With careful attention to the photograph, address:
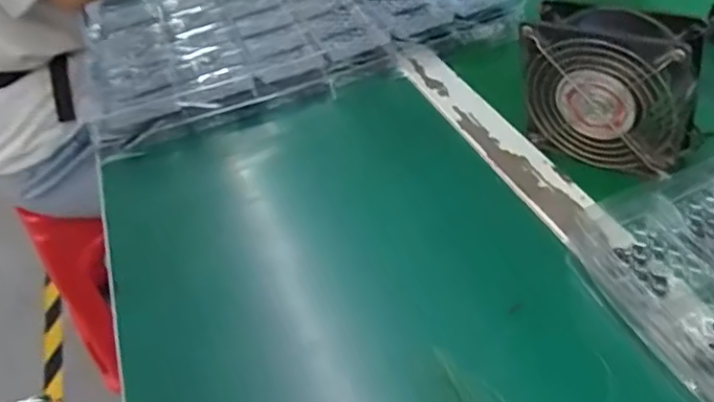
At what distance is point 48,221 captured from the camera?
1.141 m

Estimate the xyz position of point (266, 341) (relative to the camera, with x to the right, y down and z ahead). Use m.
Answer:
(-0.107, 0.167, 0.758)

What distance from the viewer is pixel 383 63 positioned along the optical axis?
0.619m

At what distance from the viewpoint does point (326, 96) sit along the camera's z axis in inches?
24.19

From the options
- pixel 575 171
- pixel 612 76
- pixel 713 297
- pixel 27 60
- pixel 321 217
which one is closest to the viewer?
pixel 713 297

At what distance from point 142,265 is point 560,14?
19.64 inches

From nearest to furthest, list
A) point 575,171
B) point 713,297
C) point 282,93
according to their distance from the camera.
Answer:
point 713,297, point 575,171, point 282,93

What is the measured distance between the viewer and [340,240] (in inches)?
27.80

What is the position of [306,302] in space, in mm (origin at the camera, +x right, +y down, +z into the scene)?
(-59, 118, 745)

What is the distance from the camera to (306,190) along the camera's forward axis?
0.658 meters

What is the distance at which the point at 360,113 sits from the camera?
2.018 ft

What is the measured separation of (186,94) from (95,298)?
0.784 meters

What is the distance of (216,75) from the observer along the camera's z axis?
2.053ft

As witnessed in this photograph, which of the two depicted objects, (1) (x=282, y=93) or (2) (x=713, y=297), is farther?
(1) (x=282, y=93)

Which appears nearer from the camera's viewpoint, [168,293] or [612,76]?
[612,76]

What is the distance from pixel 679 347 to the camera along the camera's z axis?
0.338 m

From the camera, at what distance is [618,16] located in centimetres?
42.3

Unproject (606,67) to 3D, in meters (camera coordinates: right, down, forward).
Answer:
(0.173, -0.093, 0.417)

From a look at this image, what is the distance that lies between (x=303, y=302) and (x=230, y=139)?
230 mm

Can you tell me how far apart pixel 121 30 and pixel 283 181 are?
0.304 meters

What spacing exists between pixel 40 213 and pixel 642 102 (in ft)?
3.292

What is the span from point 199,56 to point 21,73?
442 millimetres

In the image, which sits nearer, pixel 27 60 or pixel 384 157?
pixel 384 157
